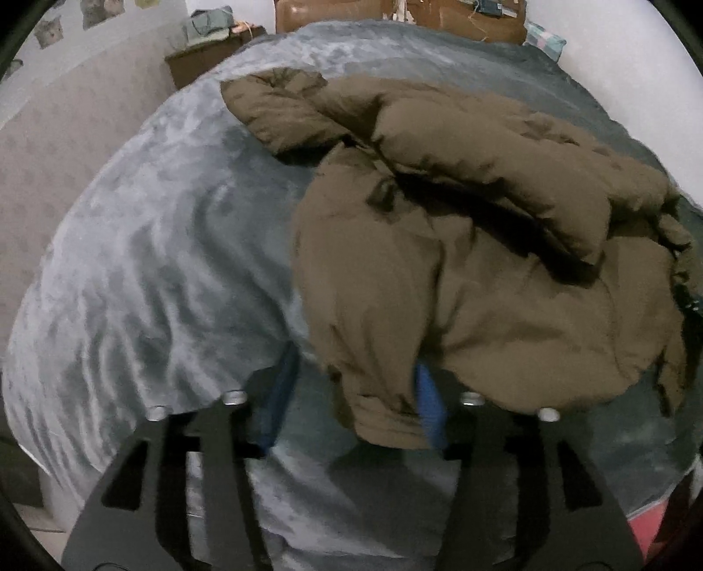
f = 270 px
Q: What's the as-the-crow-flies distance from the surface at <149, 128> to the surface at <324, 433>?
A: Approximately 28.0 inches
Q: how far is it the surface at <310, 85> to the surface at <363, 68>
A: Approximately 13.7 inches
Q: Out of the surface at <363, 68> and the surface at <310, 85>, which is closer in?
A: The surface at <310, 85>
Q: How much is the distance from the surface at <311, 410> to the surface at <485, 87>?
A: Approximately 31.7 inches
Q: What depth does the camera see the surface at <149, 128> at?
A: Approximately 16.5 inches
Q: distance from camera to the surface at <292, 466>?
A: Approximately 5.1 inches
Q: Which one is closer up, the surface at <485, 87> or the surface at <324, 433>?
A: The surface at <324, 433>
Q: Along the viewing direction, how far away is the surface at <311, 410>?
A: Approximately 5.9 inches
